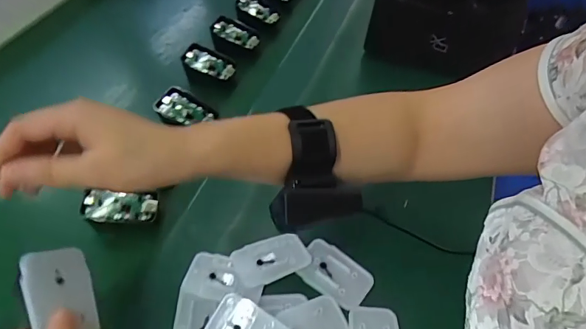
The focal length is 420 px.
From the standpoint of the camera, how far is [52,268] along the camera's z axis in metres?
0.292

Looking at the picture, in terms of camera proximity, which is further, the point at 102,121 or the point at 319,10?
the point at 319,10

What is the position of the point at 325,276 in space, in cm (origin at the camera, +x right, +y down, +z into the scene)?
(3.1, 10.5, 39.1)

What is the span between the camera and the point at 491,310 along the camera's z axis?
0.756 ft

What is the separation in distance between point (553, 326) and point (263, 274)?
0.773ft

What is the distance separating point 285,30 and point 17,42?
0.399m

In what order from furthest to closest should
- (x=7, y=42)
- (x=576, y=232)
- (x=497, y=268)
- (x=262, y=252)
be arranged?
1. (x=7, y=42)
2. (x=262, y=252)
3. (x=497, y=268)
4. (x=576, y=232)

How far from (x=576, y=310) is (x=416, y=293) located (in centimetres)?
24.6

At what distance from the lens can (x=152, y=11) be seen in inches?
27.16

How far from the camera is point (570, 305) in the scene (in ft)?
0.650

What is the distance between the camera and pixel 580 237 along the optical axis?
0.206 m

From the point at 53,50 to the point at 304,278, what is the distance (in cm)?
56.6

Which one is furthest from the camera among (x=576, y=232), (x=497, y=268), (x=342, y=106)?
(x=342, y=106)

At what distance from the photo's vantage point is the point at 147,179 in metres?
0.274

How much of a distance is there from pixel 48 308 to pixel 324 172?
217 mm

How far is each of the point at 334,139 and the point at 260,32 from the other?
13.23 inches

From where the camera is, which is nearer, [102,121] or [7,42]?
[102,121]

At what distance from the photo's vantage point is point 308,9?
0.697m

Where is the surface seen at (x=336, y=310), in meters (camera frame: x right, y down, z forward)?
(0.038, 0.127, 0.366)

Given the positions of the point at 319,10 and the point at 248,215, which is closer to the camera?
the point at 248,215

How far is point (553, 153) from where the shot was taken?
24.4 centimetres

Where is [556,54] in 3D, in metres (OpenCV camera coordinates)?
(0.164, -0.068, 0.261)

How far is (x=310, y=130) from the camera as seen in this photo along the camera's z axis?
1.043 ft
